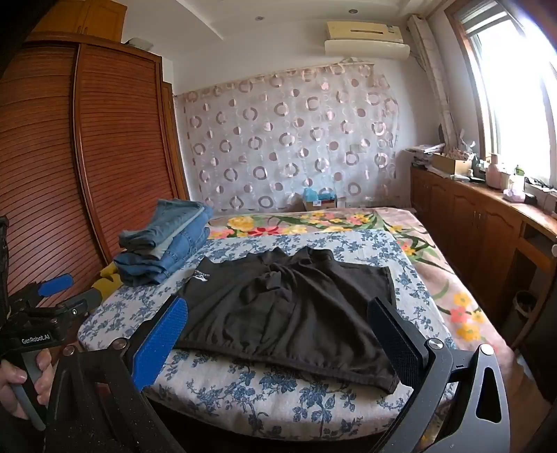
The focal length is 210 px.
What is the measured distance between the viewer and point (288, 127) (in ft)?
6.317

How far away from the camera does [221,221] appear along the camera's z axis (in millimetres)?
1385

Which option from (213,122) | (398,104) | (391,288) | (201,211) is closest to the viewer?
(391,288)

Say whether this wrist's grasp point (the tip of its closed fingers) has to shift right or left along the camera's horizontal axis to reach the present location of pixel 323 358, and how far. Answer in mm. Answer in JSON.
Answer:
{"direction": "right", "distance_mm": 38}

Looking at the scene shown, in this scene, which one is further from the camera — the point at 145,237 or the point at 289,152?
the point at 289,152

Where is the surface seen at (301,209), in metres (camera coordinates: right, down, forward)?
(0.266, -0.325, 2.212)

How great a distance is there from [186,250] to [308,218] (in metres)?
1.039

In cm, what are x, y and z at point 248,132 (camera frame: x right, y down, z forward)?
(-27.0, -109.8, 200.6)

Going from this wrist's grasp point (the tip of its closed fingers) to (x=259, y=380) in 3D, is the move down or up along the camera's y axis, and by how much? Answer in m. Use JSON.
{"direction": "down", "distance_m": 0.074}

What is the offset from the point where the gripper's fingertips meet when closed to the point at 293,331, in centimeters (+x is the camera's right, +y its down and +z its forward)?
(1.6, 4.6, 5.7)

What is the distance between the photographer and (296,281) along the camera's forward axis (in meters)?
0.253

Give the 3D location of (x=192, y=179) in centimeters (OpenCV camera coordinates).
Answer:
(-95.2, -70.5, 231.3)

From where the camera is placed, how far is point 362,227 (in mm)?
1106

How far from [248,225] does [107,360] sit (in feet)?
4.091

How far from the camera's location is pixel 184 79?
1.862m

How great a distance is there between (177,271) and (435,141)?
8.176 ft

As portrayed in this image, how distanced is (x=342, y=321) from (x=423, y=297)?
0.329 feet

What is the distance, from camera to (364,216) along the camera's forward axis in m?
1.258

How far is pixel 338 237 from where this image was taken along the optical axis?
0.371 metres

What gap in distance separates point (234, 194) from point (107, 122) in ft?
5.251

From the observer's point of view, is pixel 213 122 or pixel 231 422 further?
pixel 213 122

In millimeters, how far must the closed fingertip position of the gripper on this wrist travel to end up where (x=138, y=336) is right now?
83

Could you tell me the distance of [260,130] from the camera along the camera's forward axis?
1981 millimetres

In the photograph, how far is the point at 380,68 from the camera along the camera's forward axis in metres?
1.482

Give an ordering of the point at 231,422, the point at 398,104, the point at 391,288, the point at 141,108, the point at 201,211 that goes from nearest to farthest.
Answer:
the point at 231,422 < the point at 391,288 < the point at 201,211 < the point at 141,108 < the point at 398,104

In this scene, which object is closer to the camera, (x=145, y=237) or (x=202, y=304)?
(x=202, y=304)

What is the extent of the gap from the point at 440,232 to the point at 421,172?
1.975 ft
